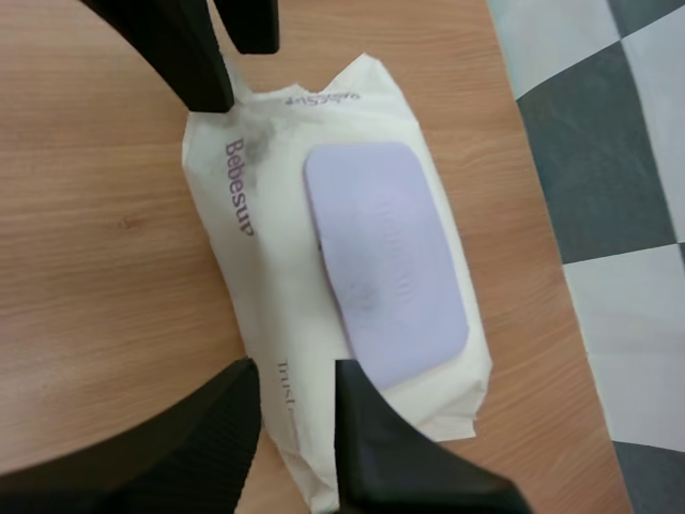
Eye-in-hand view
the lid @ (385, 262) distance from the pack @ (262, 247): 6 centimetres.
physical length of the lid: 11 centimetres.
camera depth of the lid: 19 centimetres.
